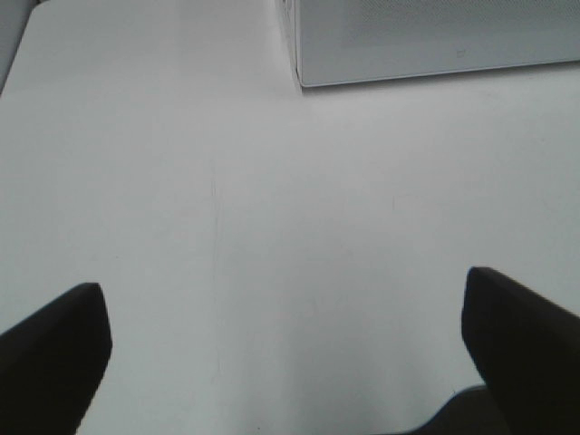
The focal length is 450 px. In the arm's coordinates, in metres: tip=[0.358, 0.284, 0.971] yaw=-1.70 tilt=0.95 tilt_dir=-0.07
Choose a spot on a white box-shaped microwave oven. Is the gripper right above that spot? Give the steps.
White box-shaped microwave oven: at (345, 41)
Going straight down, the gripper lands at: (305, 429)
Error right in the image: about 0.047 m
Error up in the image: about 0.343 m
Image right, in the arm's axes = (cos(yaw), sin(yaw)) = (cos(-1.70), sin(-1.70)) = (-0.129, -0.992)
Image up, in the arm's axes = (-sin(yaw), cos(yaw)) = (0.992, -0.129)
Move = error right * image right + error up * image up = 0.047 * (-0.129, -0.992) + 0.343 * (0.992, -0.129) = (0.334, -0.091) m
New position = tip + move = (0.358, 0.284) + (0.334, -0.091) = (0.692, 0.193) m
Length of the move = sqrt(0.334^2 + (-0.091)^2) = 0.346 m
Lined up (within 0.02 m)? 0.346 >= 0.02, so no
